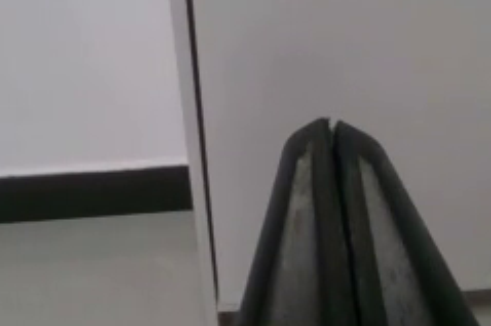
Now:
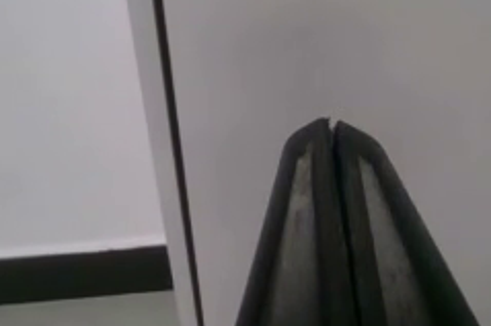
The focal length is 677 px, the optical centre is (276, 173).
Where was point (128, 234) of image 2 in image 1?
[149, 155]
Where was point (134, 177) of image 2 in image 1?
[148, 100]
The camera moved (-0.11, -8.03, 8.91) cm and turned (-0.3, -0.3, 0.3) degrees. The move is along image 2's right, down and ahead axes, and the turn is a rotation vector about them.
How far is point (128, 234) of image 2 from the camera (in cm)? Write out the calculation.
In image 1: (149, 155)
Lens distortion: small
With the camera's turn undone = (149, 155) rotated by (0.3, 0.3, -0.3) degrees = (153, 152)
Disparity in y = 152 - 234 = -82 px
Pixels from centre = 152 - 173 = -21 px
Depth = (focal length · move down - pixels from centre · move ahead) / disparity = (677 · (-8.03) - (-21) · 8.91) / (-82) = (-5436.31 - (-187.11)) / (-82) = -5249.2 / (-82) = 64.0 cm
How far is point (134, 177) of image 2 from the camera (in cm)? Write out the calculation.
In image 1: (148, 100)
Lens distortion: small
With the camera's turn undone = (148, 100) rotated by (0.3, 0.3, -0.3) degrees = (151, 97)
Disparity in y = 97 - 177 = -80 px
Pixels from centre = 97 - 173 = -76 px
Depth = (focal length · move down - pixels from centre · move ahead) / disparity = (677 · (-8.03) - (-76) · 8.91) / (-80) = (-5436.31 - (-677.16)) / (-80) = -4759.15 / (-80) = 59.5 cm
